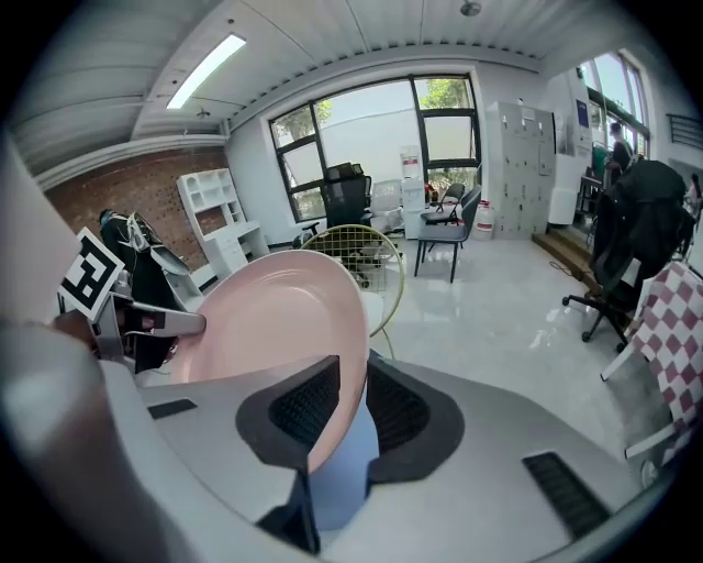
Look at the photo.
Straight-line distance, the surface at 242,174 to the surface at 254,293: three hundred eighty-eight centimetres.
From the lens, the surface at 250,180 is about two hundred seventy-three centimetres away.
The distance from the surface at 423,324 to the surface at 433,129 is two hundred eighty centimetres.
Depth comparison of the surface at 423,324 and the surface at 433,129: the farther is the surface at 433,129.
Between the surface at 254,293 and the surface at 225,276, the one closer to the camera is the surface at 254,293.
In this image, the depth of the surface at 257,252 is roughly three hundred nineteen centimetres.
The depth of the surface at 242,174 is two hundred sixty-eight centimetres.
The distance of the surface at 250,180 from the surface at 225,276 is about one hundred ninety-one centimetres.
